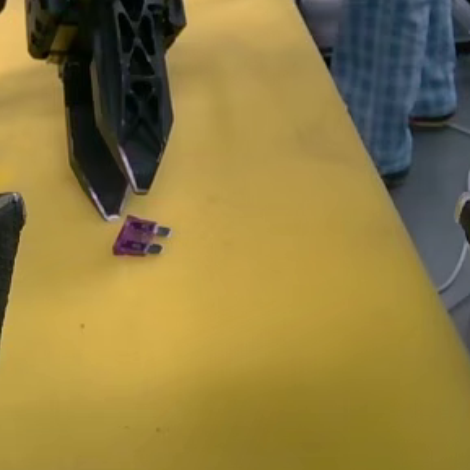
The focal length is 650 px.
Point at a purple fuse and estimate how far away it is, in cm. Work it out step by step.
Position in the image: (137, 239)
Edges: (120, 234), (159, 244)
Size in the image = √((159 − 120)² + (244 − 234)²) = 40 px
Physical size ≈ 1.6 cm
Distance from the camera = focal length × physical size / size in the image = 650 × 1.6 / 40 = 26.0 cm
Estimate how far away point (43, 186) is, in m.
0.285
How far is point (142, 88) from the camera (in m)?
0.249
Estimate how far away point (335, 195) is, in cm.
26.2
